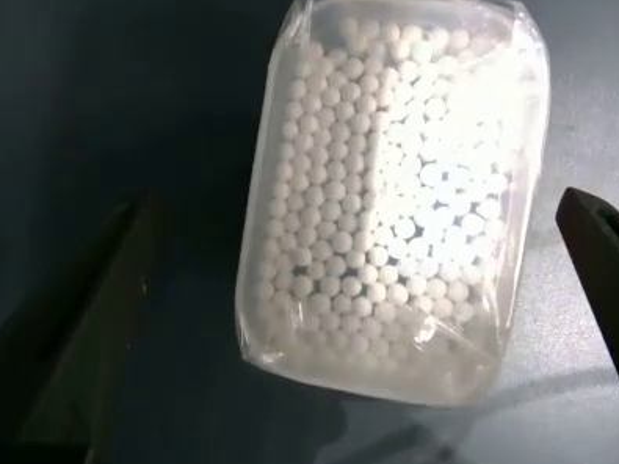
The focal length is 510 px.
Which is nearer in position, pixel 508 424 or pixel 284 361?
pixel 284 361

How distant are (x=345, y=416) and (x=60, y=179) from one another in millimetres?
147

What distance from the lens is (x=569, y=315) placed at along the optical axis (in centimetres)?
18.2

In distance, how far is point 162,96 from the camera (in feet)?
0.666

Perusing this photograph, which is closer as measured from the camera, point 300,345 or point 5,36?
point 300,345

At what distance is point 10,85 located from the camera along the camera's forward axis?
21.0 cm

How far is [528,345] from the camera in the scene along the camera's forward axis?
0.183 m

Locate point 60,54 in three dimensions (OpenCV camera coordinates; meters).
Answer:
(-0.100, -0.071, 0.208)

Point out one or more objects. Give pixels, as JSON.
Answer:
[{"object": "pack", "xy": [397, 193]}]

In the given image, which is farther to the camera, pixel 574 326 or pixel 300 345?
pixel 574 326

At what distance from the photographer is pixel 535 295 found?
18.3 cm

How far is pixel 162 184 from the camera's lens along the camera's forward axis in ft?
0.676

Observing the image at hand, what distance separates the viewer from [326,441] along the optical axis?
194 mm

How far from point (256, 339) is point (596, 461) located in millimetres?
142

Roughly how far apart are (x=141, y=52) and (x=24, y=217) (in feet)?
0.271

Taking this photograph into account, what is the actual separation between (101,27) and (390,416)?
18.8 cm

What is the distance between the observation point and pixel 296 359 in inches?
4.69

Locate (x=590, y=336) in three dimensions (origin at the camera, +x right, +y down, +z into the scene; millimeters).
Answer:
(100, 37, 181)
